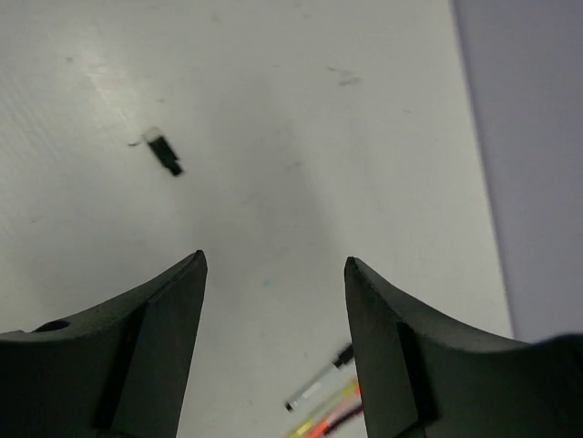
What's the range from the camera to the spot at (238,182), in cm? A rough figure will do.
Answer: 34 cm or so.
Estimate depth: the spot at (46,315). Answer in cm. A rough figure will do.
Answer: Estimated at 27 cm.
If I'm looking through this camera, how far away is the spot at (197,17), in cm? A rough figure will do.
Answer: Depth: 30 cm.
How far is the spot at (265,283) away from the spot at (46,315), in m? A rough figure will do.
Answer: Looks like 0.19 m.
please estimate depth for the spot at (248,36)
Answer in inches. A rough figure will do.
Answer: It's roughly 13 in from the lens.
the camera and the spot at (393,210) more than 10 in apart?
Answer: Yes
